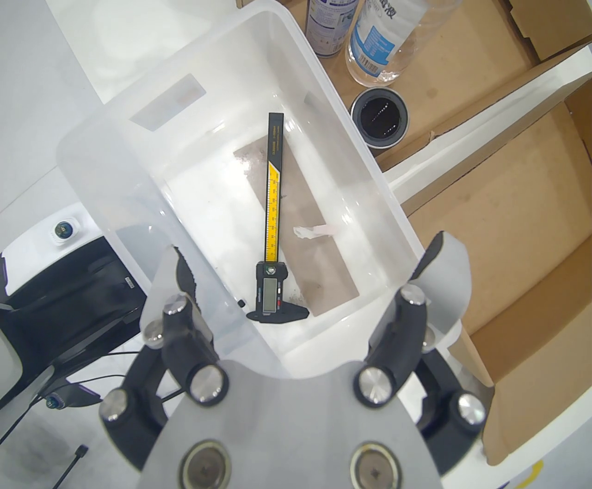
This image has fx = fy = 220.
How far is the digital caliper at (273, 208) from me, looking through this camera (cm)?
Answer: Maybe 24.5 cm.
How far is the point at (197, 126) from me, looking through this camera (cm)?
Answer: Maybe 23.3 cm.
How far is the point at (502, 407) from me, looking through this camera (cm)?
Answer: Maybe 24.8 cm.
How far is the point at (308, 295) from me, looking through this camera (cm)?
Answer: Maybe 26.7 cm.
